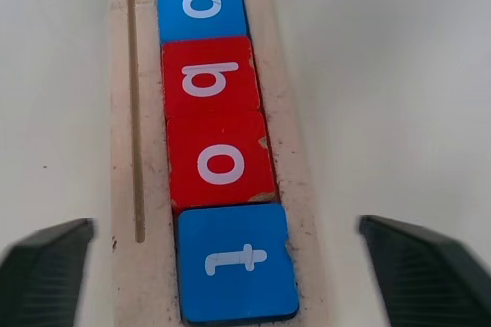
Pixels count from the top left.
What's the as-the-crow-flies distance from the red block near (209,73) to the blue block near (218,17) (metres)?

0.028 m

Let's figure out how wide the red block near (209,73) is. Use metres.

0.032 m

